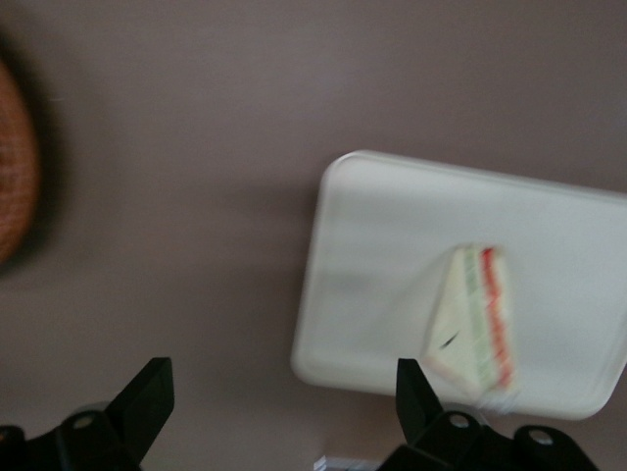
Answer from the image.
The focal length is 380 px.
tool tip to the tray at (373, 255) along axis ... 24 cm
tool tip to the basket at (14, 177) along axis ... 18 cm
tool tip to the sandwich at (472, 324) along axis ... 21 cm
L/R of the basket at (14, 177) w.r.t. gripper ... left
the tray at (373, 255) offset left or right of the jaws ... 7 cm right
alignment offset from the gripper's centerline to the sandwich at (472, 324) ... 17 cm right, then 7 cm down
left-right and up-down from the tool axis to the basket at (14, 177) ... 25 cm left, then 8 cm up
